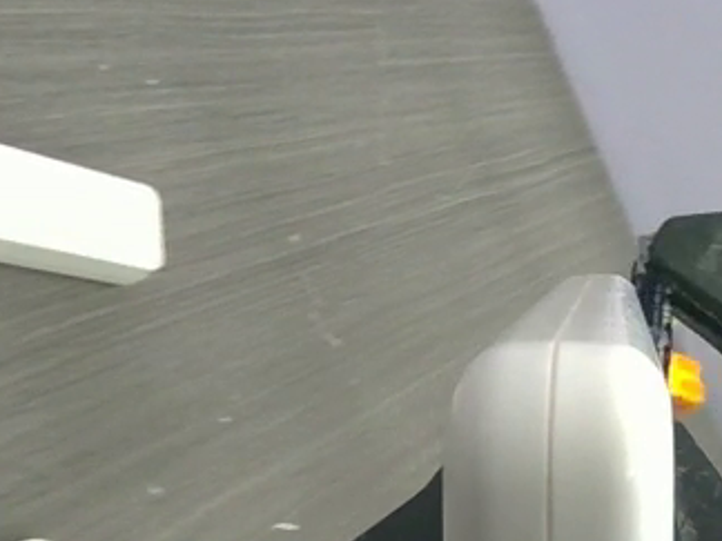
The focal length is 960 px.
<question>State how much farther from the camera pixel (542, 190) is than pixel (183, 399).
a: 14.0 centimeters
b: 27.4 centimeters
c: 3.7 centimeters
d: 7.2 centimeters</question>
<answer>b: 27.4 centimeters</answer>
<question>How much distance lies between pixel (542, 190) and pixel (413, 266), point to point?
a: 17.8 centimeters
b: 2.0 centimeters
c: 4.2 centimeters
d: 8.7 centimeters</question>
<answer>a: 17.8 centimeters</answer>
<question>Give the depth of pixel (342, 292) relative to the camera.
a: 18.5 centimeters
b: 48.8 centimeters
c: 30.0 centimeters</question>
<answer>b: 48.8 centimeters</answer>
